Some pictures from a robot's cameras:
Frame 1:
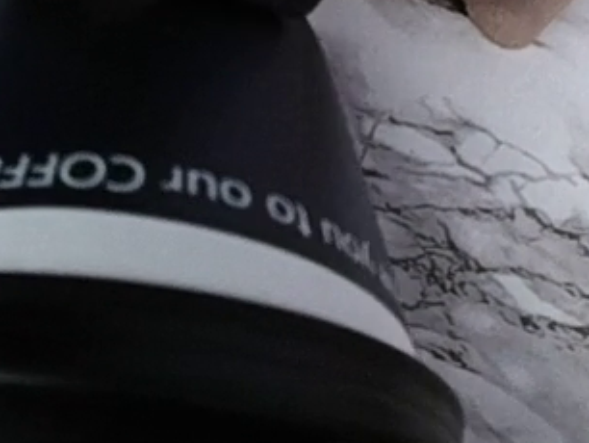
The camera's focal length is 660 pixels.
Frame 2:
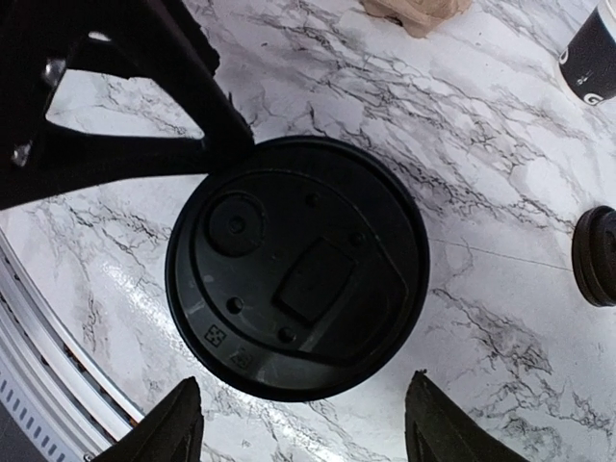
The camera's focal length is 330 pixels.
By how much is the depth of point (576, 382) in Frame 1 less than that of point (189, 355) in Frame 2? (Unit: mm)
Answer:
69 mm
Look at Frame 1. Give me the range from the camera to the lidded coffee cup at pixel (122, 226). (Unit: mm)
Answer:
about 56 mm
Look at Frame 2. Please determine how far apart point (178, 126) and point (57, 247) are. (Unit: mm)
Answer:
about 139 mm
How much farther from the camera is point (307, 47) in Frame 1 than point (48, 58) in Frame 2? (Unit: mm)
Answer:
51 mm
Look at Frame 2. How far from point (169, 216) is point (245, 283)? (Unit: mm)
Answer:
about 151 mm
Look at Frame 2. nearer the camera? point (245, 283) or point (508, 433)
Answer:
point (245, 283)
